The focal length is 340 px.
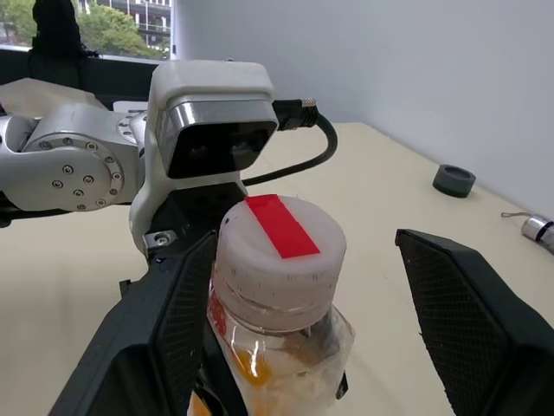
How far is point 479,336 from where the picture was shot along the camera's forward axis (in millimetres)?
66

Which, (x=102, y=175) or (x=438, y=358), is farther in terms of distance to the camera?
(x=102, y=175)

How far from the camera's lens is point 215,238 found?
9.8 cm

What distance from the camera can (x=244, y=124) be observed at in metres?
0.128

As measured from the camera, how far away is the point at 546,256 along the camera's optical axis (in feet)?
1.527

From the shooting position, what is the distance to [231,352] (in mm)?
105

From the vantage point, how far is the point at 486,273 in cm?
7.3

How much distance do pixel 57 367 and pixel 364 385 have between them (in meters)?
0.223

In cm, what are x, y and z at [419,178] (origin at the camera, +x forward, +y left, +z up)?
(63.1, -27.4, 5.8)

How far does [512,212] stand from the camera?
0.565 meters

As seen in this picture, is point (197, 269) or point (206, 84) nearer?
point (197, 269)

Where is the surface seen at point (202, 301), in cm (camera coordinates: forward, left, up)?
(8.6, 1.7, -2.3)

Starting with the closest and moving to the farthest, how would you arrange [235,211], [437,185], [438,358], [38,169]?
[438,358] → [235,211] → [38,169] → [437,185]

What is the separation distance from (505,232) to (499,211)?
7.4 centimetres

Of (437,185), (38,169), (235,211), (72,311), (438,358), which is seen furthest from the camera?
(437,185)

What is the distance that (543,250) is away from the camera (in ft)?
1.561

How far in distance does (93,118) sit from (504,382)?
0.232 meters

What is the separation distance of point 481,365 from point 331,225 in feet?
0.190

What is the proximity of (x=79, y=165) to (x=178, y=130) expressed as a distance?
0.368 feet

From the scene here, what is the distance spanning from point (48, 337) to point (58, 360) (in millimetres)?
23

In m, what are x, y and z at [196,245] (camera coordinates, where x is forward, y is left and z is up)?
(0.085, 0.019, -0.009)

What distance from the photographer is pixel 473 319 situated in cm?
6.7

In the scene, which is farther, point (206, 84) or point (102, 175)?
point (102, 175)
